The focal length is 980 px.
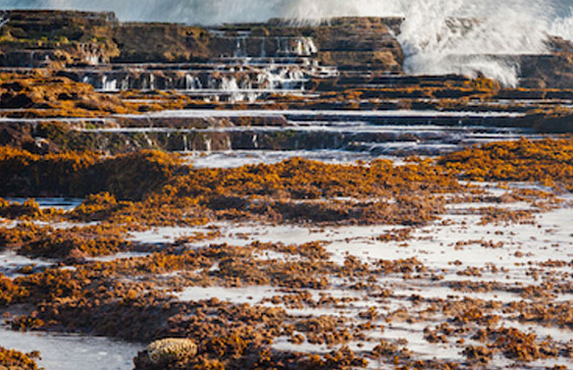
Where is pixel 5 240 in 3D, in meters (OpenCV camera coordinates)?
(-5.02, 0.99, 17.22)

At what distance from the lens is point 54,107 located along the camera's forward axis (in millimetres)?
32316

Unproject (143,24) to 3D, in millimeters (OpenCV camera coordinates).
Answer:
(-10564, -11824, 71335)

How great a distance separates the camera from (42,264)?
15422 millimetres

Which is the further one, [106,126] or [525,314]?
[106,126]

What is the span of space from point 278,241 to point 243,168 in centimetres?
784

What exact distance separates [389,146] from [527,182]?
251 inches

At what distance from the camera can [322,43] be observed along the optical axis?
7000 cm

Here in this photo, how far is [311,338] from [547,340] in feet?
7.89

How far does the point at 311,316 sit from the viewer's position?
11.5 m

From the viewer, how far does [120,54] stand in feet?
226

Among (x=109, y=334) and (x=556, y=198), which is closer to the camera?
(x=109, y=334)

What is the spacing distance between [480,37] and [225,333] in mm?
72360

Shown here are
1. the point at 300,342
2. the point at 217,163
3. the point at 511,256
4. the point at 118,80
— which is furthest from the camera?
the point at 118,80

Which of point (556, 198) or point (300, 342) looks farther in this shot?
point (556, 198)

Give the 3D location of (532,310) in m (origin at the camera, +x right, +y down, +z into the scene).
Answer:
(2.81, 1.43, 11.59)

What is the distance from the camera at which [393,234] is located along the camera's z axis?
17113mm

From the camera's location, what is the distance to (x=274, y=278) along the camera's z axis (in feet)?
44.6

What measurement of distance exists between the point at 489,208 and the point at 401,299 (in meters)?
8.45

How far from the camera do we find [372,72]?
61.3 meters

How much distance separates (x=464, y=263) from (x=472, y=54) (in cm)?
6447

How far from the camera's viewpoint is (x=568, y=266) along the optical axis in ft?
46.3

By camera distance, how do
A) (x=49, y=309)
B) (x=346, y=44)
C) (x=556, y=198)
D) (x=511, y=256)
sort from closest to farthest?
1. (x=49, y=309)
2. (x=511, y=256)
3. (x=556, y=198)
4. (x=346, y=44)
